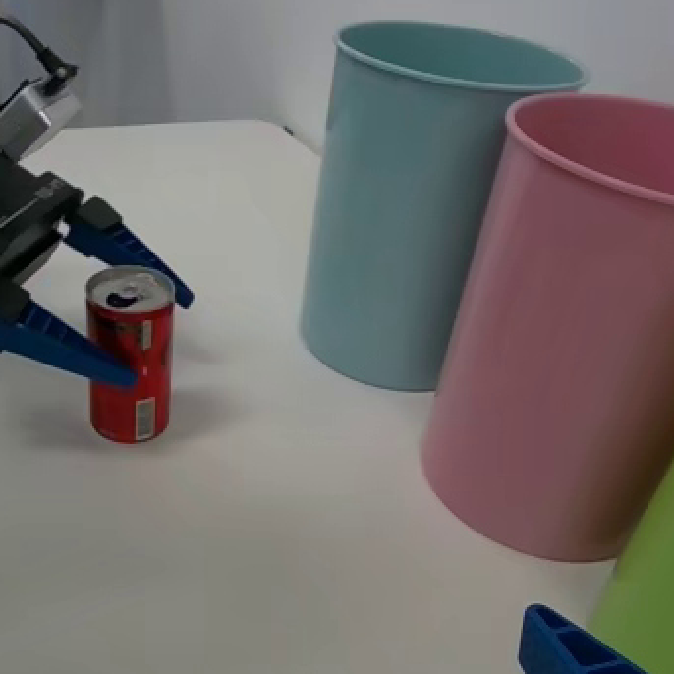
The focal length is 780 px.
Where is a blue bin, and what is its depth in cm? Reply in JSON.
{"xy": [415, 140], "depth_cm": 43.4}
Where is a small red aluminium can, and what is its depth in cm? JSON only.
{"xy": [136, 319], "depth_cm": 41.8}
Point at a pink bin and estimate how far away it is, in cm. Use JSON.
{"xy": [582, 337], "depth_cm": 34.6}
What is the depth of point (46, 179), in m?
0.395
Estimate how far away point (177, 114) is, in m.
1.266
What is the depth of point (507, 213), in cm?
35.9
